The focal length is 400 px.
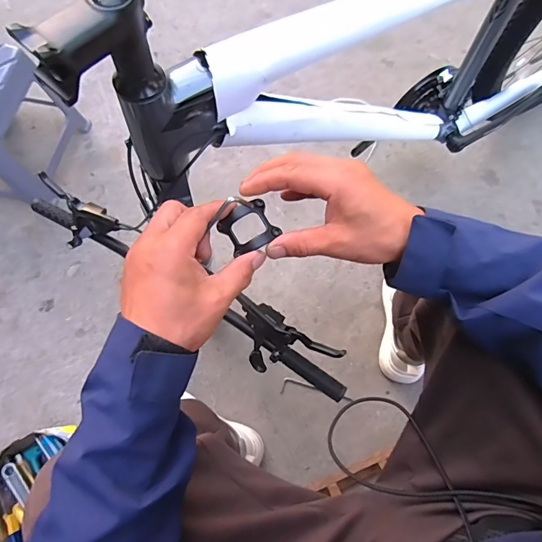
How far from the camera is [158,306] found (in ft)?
0.986

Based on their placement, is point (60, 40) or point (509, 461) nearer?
point (60, 40)

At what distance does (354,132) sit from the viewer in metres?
0.655

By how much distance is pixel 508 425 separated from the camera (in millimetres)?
400

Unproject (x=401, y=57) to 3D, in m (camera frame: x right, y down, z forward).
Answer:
(0.375, -0.615, 1.157)

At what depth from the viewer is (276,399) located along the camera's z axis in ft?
2.880

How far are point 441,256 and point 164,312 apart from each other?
226mm

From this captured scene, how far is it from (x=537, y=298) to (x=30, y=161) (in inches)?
44.75

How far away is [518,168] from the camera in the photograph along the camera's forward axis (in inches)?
39.72

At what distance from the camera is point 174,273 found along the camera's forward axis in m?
0.303

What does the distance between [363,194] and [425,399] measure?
0.942ft

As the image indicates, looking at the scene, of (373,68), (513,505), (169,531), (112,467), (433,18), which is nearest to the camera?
(112,467)

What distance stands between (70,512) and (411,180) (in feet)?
3.158

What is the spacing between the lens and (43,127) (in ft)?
3.676

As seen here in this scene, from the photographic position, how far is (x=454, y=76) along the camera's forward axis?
2.552ft

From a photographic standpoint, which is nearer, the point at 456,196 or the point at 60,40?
the point at 60,40

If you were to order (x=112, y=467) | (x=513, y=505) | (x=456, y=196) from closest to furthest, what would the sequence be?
(x=112, y=467)
(x=513, y=505)
(x=456, y=196)

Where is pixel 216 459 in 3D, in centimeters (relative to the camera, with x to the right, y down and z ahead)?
(-6.2, 21.6, 46.1)

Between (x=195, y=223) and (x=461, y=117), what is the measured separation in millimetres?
738

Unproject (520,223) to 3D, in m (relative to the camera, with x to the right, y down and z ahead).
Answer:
(0.613, -0.117, 0.987)

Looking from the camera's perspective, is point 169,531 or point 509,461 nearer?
point 169,531

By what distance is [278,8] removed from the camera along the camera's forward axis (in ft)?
3.967

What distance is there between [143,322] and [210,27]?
111.4 cm
